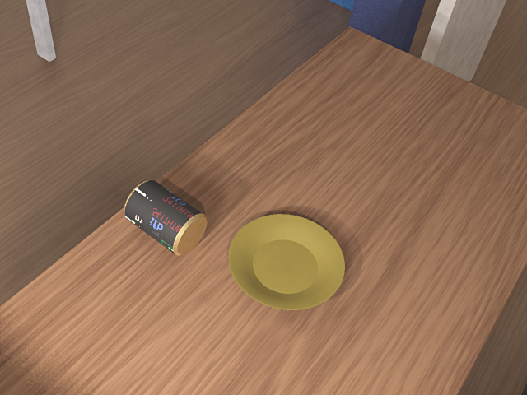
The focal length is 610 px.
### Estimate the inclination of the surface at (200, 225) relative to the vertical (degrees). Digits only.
0

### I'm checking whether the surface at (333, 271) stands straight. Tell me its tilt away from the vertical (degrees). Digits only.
62

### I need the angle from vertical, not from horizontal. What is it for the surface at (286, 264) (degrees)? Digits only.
90

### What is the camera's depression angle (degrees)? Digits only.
48

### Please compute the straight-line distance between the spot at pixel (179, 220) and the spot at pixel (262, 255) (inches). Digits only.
6

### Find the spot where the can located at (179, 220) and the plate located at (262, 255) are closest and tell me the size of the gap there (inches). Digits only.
2

